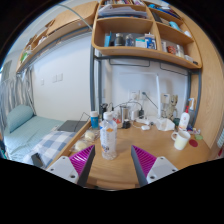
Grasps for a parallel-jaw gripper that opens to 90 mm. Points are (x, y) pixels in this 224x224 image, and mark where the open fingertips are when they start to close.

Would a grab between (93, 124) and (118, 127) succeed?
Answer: No

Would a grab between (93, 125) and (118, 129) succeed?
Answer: No

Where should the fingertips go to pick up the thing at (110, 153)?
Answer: [[96, 121], [119, 124]]

